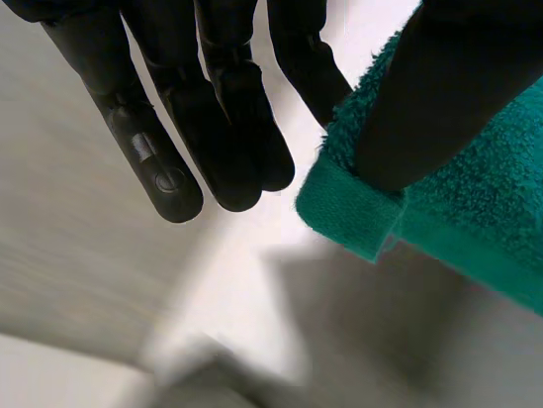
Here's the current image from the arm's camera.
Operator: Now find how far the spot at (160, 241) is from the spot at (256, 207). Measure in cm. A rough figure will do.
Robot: about 17 cm
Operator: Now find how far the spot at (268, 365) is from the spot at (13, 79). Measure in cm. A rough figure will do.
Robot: about 49 cm
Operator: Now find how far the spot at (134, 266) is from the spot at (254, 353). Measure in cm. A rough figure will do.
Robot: about 29 cm
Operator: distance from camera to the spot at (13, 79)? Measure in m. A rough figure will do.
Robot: about 0.52 m
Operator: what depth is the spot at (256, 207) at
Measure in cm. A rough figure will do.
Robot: about 61 cm
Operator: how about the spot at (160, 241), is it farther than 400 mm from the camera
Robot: yes
